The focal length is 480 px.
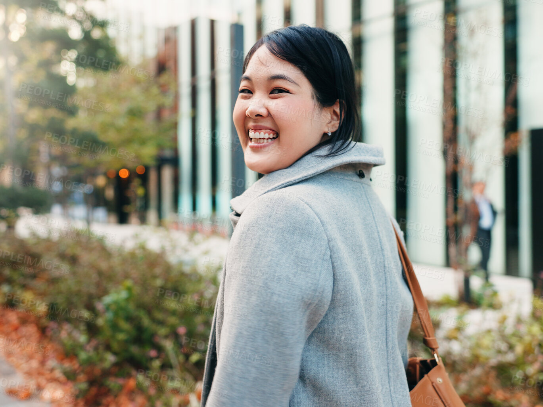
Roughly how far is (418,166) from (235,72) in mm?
7542

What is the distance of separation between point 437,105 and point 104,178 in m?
21.4

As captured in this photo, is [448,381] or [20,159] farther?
[20,159]

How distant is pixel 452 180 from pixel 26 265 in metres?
7.58

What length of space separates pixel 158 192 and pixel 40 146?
22.5 ft

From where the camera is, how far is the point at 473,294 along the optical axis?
6.65m

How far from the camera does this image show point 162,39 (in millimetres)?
22218

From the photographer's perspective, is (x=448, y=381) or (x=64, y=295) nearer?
(x=448, y=381)

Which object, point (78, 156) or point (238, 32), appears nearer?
point (238, 32)

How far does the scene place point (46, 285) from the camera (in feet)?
20.5

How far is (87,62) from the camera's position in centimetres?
1134

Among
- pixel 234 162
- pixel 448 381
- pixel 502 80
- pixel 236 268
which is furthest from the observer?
pixel 502 80

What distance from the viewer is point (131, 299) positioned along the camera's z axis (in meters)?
4.25

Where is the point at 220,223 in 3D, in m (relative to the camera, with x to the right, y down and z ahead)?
(-1.51, 0.59, 14.16)

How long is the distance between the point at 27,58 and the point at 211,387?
503 inches

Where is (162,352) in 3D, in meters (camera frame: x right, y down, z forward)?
(-0.91, 1.25, 3.99)

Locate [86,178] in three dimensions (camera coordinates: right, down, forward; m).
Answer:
(-9.42, -1.25, 24.29)

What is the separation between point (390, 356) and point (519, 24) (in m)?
8.91

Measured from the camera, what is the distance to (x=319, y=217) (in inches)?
40.2

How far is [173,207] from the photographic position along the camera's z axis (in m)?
21.8

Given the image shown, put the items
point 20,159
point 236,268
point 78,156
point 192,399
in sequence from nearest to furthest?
point 236,268
point 192,399
point 20,159
point 78,156

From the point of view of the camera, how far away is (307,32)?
1.17m

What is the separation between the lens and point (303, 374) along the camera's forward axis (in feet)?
3.44
